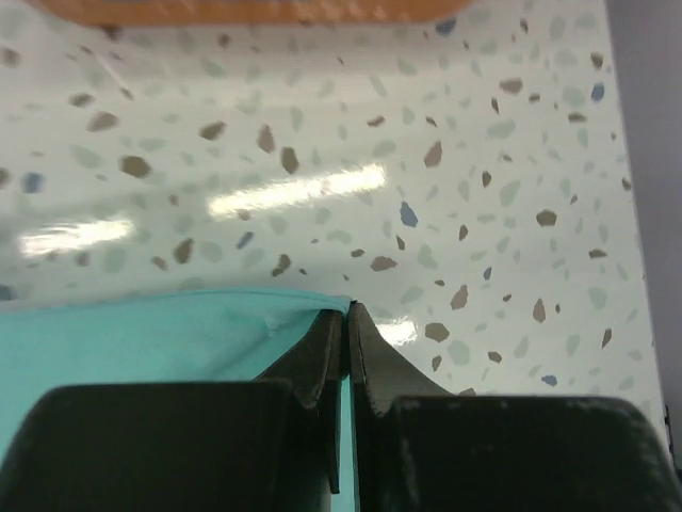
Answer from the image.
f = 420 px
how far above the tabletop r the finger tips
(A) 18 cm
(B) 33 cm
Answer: A
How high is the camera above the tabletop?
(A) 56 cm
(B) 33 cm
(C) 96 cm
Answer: B
